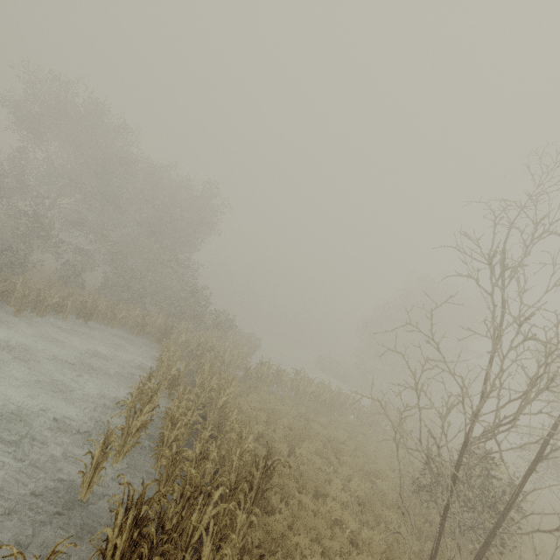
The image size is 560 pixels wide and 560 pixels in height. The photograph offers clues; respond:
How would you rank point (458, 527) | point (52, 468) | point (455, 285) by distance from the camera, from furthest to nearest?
1. point (455, 285)
2. point (458, 527)
3. point (52, 468)

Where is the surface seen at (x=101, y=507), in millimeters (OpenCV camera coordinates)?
(-3624, 4640, 5699)

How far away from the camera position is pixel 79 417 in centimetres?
831

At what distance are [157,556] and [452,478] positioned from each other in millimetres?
6666

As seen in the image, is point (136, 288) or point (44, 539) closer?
point (44, 539)

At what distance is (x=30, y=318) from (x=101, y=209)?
548 inches

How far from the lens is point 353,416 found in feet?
70.3

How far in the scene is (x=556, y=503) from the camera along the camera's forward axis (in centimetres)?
1709

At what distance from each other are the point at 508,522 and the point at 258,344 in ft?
84.7

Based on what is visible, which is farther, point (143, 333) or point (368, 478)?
point (143, 333)

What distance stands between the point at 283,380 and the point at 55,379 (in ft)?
44.3

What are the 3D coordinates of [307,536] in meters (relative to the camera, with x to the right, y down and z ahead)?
(0.66, 6.15, 6.70)

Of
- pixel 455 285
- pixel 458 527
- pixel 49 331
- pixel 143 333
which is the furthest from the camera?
pixel 455 285

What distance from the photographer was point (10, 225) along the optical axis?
27.9 metres

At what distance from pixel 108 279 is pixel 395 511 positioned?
90.9 feet

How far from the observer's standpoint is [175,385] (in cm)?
1172

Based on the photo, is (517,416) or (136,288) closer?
(517,416)

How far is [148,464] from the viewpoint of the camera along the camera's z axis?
7.46 m

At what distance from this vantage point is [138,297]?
26.8 metres

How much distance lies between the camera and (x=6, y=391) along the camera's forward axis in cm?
824

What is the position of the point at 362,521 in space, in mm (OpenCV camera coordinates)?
(2383, 6948, 8070)
